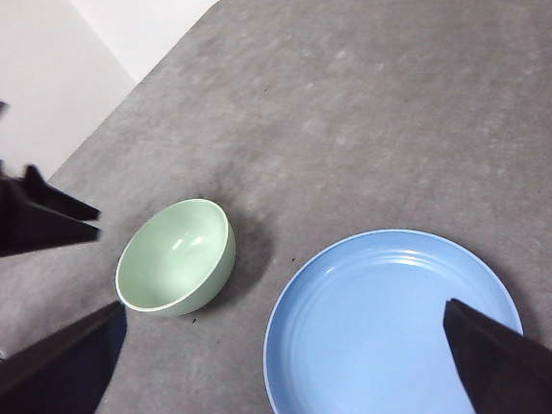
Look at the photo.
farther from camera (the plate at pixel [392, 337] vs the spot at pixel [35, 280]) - the spot at pixel [35, 280]
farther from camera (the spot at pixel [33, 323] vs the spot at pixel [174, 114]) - the spot at pixel [174, 114]
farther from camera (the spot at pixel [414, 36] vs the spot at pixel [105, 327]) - the spot at pixel [414, 36]
